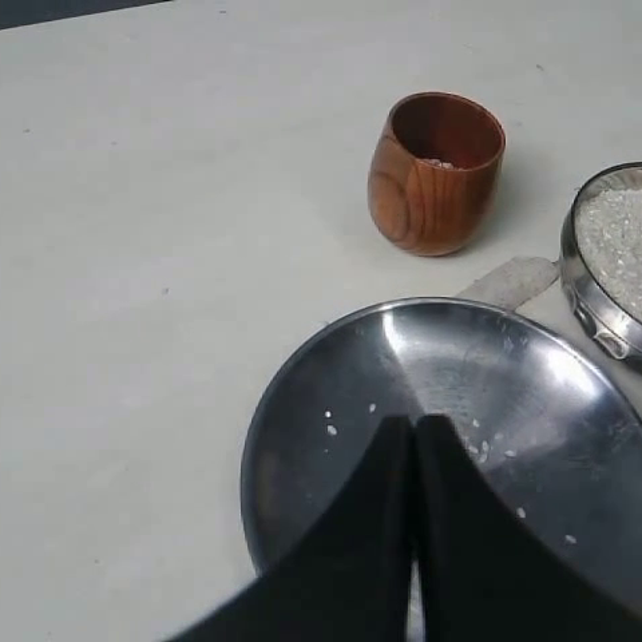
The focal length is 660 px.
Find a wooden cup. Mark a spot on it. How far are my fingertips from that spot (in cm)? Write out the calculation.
Where the fingertips would meet: pixel (415, 466), depth: about 12.0 cm
Wooden cup: pixel (427, 206), depth: about 35.6 cm
Ahead = object depth - fingertip depth = 35.6 - 12.0 = 23.6 cm
Right of the fingertips: about 1.0 cm
Down from the fingertips: about -7.8 cm
Straight-line distance = sqrt(ahead^2 + right^2 + down^2) = sqrt(23.6^2 + 1.0^2 + (-7.8)^2) = 24.9 cm
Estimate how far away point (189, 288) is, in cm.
35.7
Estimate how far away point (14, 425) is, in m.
0.296
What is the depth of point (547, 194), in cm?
46.0
